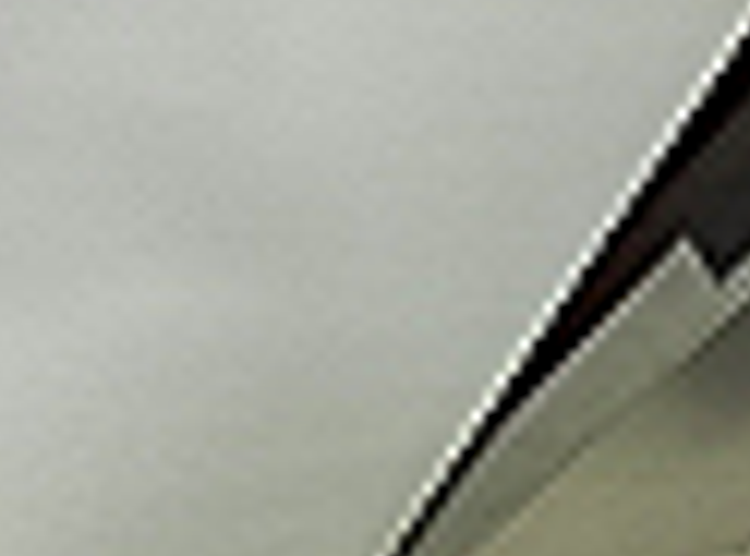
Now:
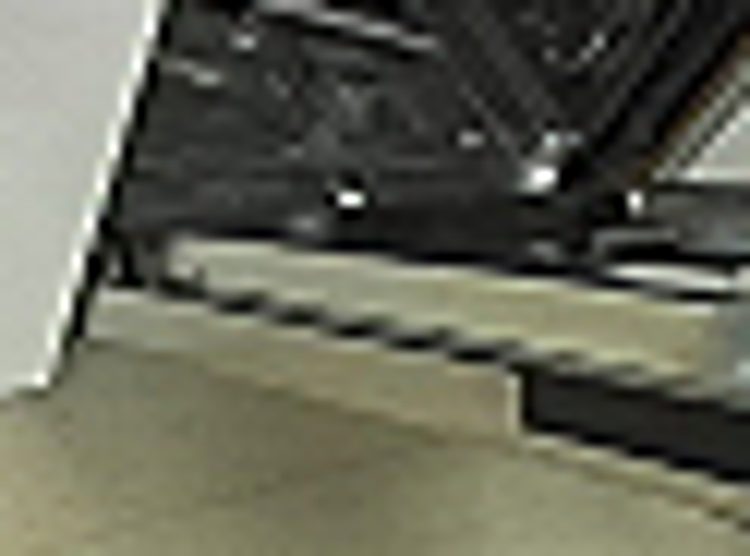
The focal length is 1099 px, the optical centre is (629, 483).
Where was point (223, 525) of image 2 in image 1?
out of view
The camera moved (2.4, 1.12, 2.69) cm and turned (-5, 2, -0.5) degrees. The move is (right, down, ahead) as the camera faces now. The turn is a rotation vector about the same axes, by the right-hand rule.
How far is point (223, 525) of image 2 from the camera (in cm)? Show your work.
In image 1: out of view, so can't triangulate
Depth by eye ≈ 104.7 cm
